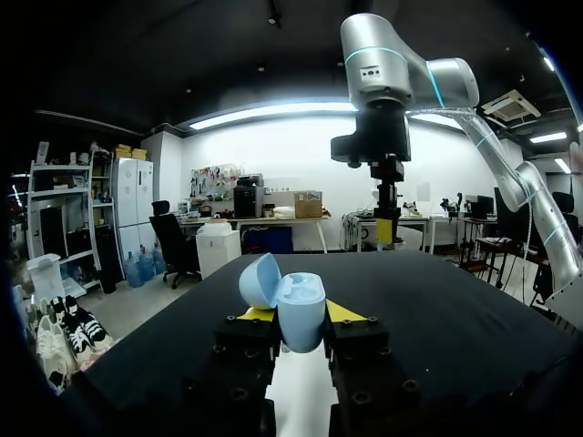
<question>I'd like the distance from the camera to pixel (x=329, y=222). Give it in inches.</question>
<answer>About 120.2 in.</answer>
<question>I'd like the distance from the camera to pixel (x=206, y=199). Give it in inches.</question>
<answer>About 125.1 in.</answer>
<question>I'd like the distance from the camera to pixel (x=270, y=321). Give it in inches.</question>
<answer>About 3.3 in.</answer>
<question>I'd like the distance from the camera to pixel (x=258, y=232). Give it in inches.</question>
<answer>About 110.7 in.</answer>
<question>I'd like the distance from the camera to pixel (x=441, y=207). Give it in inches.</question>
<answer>About 107.7 in.</answer>
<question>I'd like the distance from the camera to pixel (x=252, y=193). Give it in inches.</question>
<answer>About 103.2 in.</answer>
